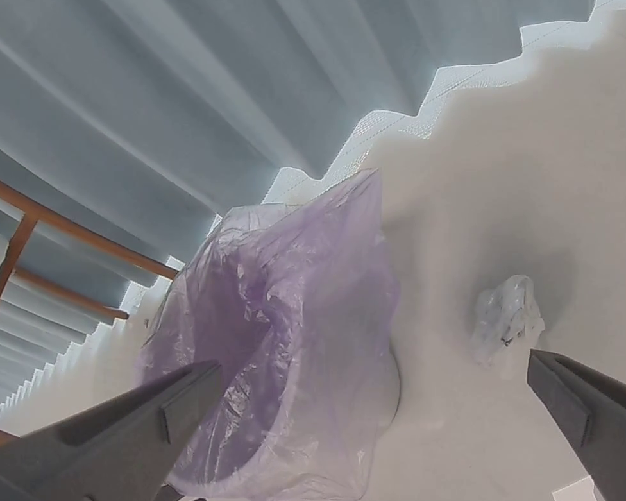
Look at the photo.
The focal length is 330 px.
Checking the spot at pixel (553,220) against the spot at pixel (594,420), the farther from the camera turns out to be the spot at pixel (553,220).
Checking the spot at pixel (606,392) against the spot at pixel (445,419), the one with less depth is the spot at pixel (606,392).
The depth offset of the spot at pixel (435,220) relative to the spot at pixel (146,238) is -24 cm.
